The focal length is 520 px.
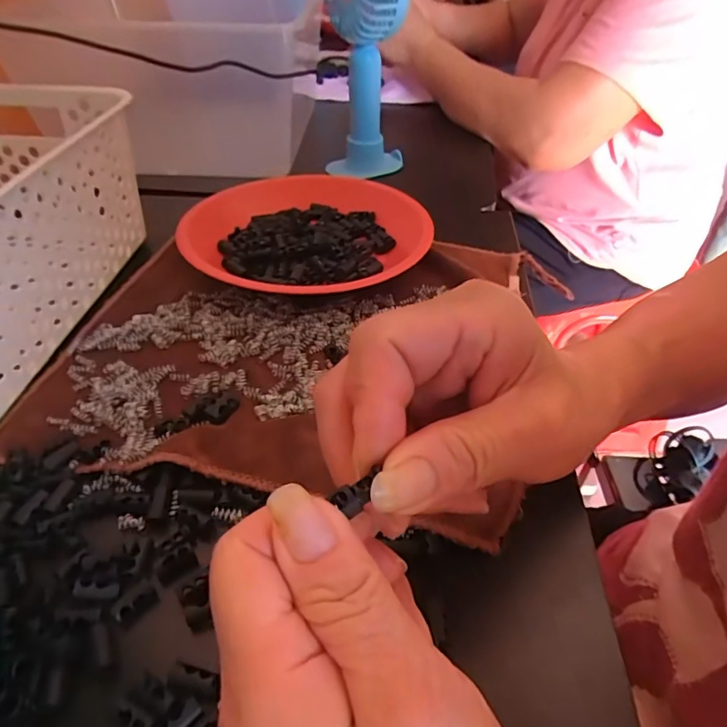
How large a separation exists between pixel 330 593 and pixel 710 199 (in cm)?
90.1

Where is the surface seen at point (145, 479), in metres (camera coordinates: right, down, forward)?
(-0.112, 0.059, 0.269)

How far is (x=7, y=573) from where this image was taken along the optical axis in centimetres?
23.3

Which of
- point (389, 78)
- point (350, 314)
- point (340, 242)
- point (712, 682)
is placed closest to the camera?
point (712, 682)

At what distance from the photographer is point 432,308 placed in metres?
0.16

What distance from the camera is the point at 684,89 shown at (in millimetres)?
632

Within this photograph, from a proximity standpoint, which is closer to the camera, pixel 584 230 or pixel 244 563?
pixel 244 563

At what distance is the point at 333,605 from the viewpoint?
129mm

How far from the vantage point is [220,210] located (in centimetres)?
44.3

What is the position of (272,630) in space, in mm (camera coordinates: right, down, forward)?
(-22, 64, 125)

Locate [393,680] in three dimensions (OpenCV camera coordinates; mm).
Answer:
(7, 71, 117)

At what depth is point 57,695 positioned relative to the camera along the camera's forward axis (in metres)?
0.20

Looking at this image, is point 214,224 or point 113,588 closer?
point 113,588

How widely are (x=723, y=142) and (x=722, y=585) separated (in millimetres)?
734

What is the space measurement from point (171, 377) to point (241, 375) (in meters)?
0.04

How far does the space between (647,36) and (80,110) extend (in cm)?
58.2

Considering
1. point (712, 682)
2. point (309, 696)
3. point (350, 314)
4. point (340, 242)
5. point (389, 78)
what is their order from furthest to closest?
point (389, 78) > point (340, 242) > point (350, 314) > point (712, 682) > point (309, 696)

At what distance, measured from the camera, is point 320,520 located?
0.14 metres

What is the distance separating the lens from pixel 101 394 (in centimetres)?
30.9

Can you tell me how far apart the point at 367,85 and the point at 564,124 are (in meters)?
0.23

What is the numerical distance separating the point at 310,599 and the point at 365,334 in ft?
0.24

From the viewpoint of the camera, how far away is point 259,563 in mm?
136
